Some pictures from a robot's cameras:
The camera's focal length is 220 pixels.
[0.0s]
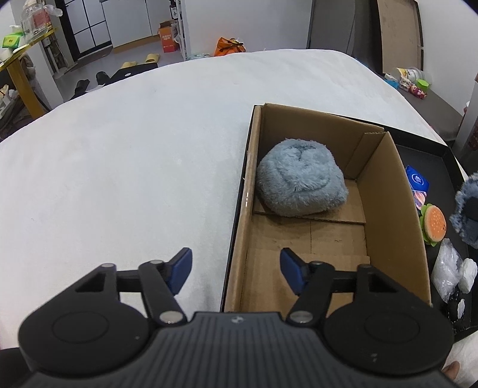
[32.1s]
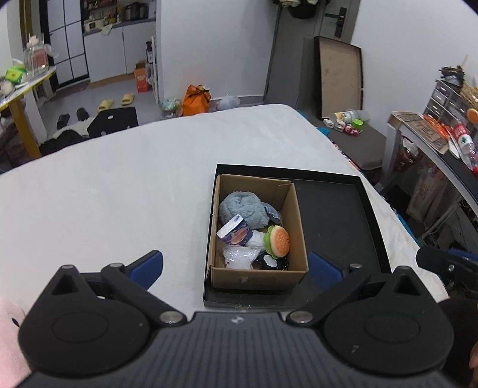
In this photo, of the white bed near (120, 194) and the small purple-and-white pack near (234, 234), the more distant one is the white bed.
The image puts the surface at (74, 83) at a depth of 1957 millimetres.
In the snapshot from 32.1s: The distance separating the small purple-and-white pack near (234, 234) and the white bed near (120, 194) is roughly 301 millimetres.
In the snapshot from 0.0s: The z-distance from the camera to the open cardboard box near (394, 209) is 163 millimetres.
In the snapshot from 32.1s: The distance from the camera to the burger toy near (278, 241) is 357 millimetres.
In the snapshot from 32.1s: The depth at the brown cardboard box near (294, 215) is 370 millimetres.
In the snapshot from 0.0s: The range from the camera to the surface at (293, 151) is 195 millimetres.
